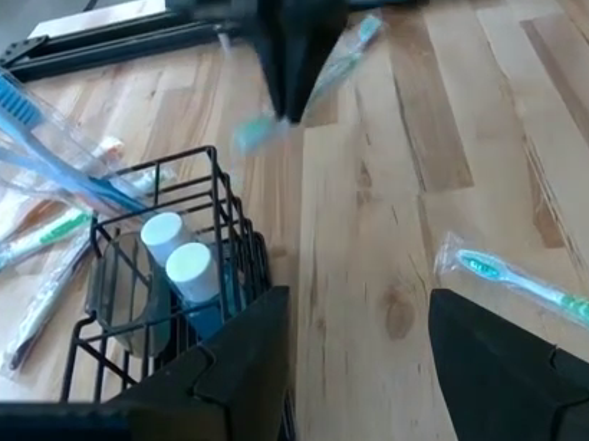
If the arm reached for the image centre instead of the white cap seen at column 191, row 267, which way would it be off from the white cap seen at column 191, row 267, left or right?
right
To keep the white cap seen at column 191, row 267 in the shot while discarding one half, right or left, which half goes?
right
